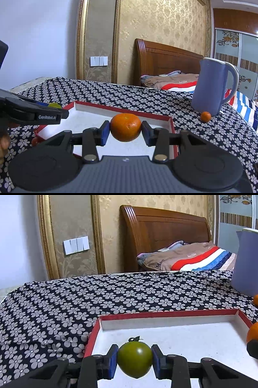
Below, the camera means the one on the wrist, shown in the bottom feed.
Looking through the camera, the floral tablecloth seen at <50, 313> is about 406mm away.
For the green tomato seen at <135, 358>, the width is 32mm.
Of the pair the red-rimmed tray seen at <241, 317> and the green tomato seen at <135, 358>, the one farther out is the red-rimmed tray.
A straight line from the red-rimmed tray seen at <241, 317> to the green tomato seen at <135, 358> would be 301mm long.
